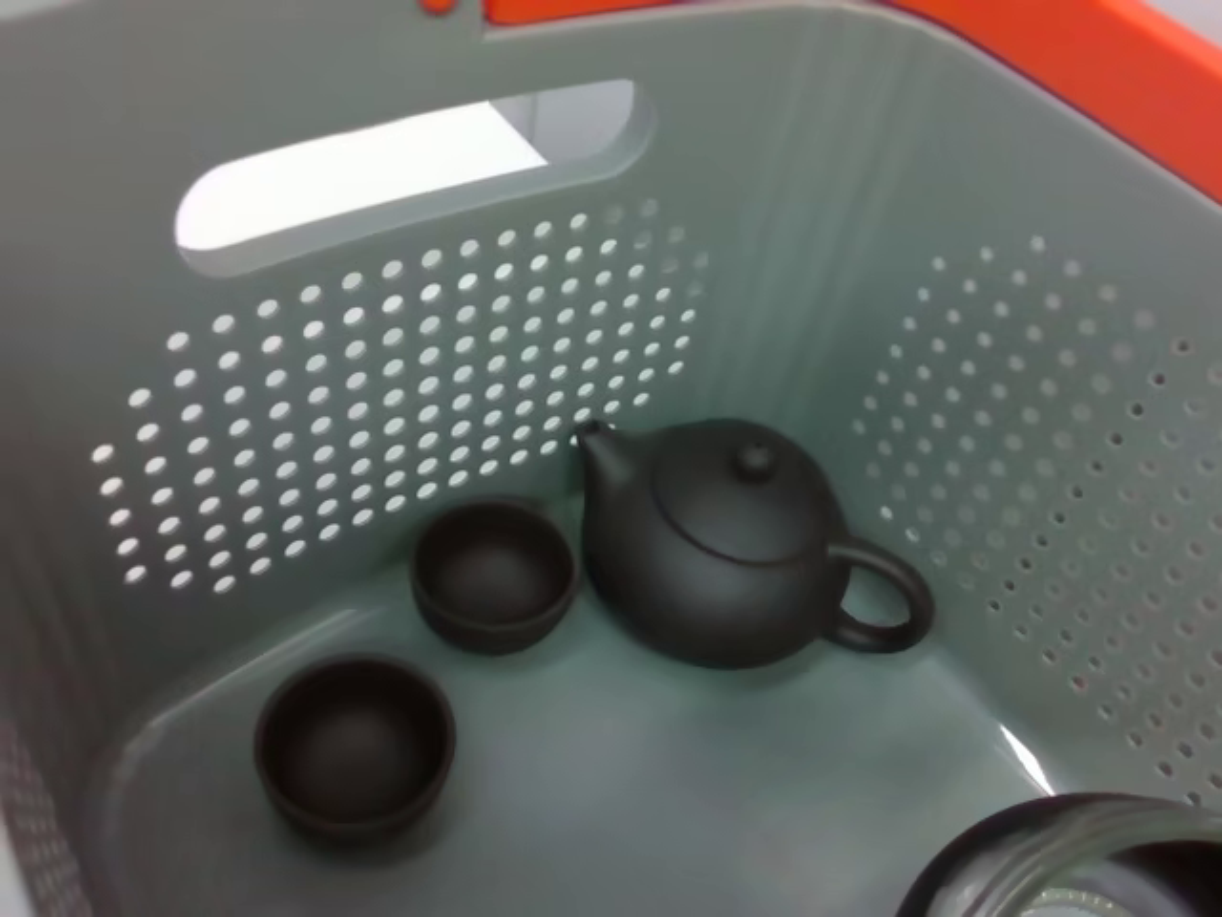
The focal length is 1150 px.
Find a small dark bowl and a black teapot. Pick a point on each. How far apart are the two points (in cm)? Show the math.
Small dark bowl: pixel (493, 568), depth ≈ 34.3 cm
Black teapot: pixel (718, 545), depth ≈ 32.1 cm
Gap in the image plane ≈ 6.6 cm
Depth gap = 34.3 - 32.1 = 2.2 cm
Total distance = √(gap in the image plane² + depth gap²) = √(6.6² + 2.2²) = 7.0 cm
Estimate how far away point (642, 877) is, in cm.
30.2
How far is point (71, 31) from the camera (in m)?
0.184
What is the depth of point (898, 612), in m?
0.364
